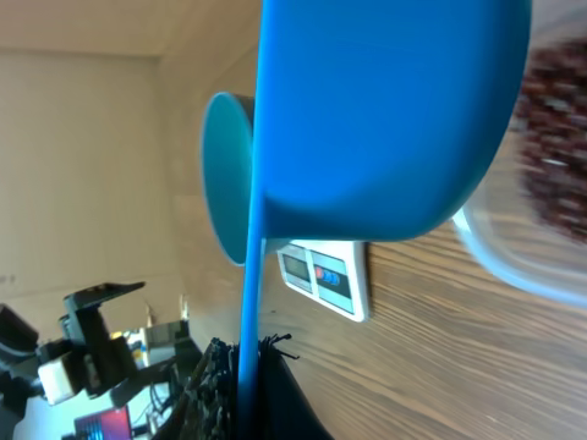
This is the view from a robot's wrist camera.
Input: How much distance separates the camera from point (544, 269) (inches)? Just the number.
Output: 9.3
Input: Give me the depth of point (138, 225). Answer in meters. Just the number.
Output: 1.116
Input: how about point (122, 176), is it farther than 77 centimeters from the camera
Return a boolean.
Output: True
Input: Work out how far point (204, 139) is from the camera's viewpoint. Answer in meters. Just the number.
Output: 0.431
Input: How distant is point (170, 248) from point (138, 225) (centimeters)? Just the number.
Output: 11.9
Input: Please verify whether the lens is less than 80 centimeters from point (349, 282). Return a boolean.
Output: True
